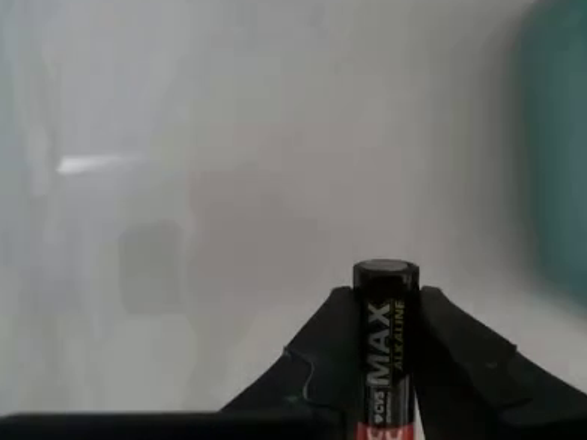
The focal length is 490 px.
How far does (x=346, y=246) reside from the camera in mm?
200

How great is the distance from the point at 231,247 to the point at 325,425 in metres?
0.15

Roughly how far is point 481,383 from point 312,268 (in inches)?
5.42

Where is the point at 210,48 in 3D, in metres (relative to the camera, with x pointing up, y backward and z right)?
(0.066, -0.192, -0.032)

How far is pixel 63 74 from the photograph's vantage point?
18.6cm

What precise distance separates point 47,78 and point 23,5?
27 mm

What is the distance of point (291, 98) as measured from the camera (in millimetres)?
196

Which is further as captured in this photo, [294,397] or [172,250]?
[172,250]

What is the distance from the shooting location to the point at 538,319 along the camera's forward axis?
0.21m

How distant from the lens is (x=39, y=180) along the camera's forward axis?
7.33 inches

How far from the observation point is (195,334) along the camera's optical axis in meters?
0.19

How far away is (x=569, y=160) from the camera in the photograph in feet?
0.69

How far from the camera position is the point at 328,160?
199mm

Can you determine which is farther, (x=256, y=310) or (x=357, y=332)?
(x=256, y=310)

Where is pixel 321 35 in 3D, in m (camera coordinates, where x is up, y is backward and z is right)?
(0.075, -0.197, 0.012)

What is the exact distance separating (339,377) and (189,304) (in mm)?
136

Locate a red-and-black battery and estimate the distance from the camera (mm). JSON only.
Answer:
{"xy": [385, 358], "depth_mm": 91}

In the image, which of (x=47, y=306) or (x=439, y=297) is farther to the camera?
(x=47, y=306)
